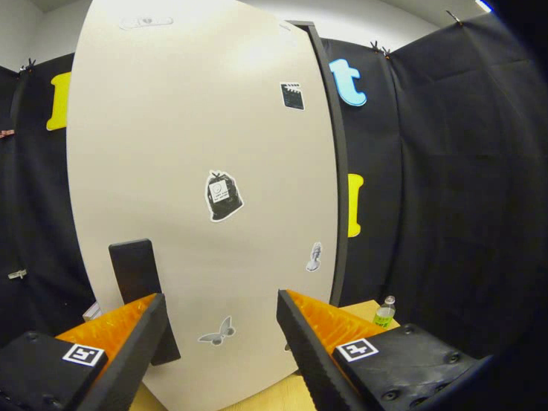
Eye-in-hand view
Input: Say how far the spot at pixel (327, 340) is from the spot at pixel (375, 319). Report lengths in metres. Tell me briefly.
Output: My estimate is 0.739 m.
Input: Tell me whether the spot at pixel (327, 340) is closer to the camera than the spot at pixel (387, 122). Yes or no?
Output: yes
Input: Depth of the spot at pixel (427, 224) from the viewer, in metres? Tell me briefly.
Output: It's roughly 1.001 m from the lens.
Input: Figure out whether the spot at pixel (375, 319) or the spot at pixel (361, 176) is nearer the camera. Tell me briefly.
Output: It looks like the spot at pixel (375, 319) is nearer.
